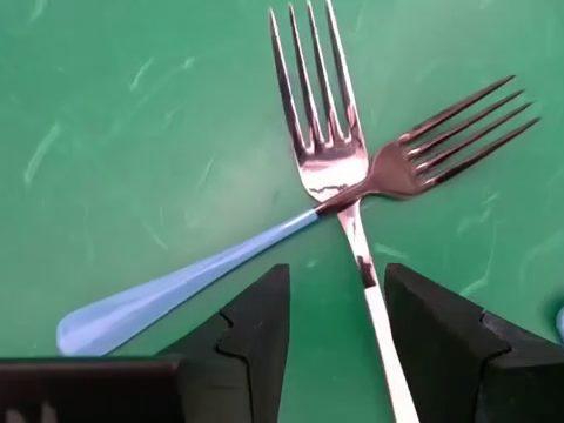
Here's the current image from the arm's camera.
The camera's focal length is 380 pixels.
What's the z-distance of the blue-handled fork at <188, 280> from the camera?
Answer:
About 13.7 cm.
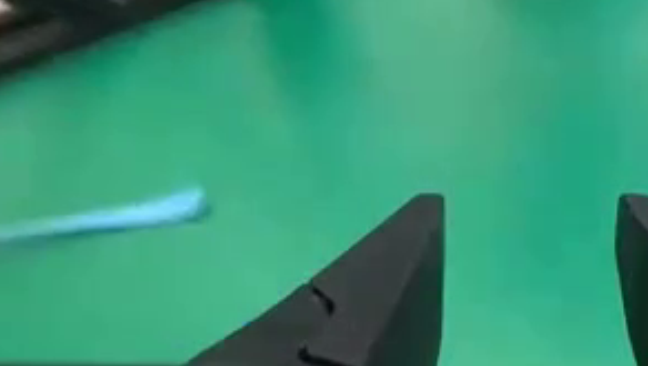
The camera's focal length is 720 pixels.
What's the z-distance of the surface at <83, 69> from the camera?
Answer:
About 53.8 cm.
